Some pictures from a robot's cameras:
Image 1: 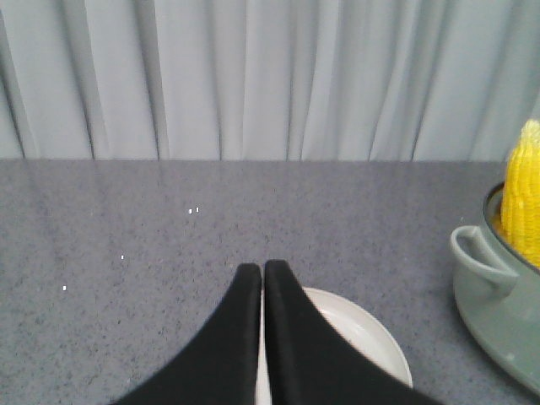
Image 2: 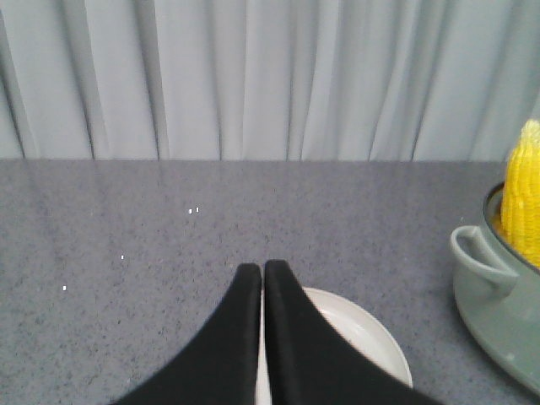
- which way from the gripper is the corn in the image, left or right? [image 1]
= right
